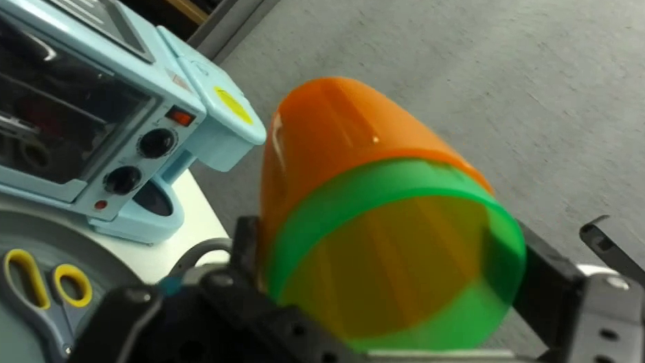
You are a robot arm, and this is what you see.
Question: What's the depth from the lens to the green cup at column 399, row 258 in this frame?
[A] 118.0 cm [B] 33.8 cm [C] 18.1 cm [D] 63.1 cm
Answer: [C] 18.1 cm

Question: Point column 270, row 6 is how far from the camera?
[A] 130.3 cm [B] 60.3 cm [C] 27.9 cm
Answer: [A] 130.3 cm

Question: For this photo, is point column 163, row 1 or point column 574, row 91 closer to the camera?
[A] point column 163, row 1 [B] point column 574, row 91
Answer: [B] point column 574, row 91

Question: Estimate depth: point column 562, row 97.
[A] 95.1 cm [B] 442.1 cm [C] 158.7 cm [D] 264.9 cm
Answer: [A] 95.1 cm

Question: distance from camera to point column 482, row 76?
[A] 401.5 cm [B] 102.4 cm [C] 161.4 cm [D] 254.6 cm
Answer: [B] 102.4 cm

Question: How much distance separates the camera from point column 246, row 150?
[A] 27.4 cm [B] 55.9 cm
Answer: [B] 55.9 cm

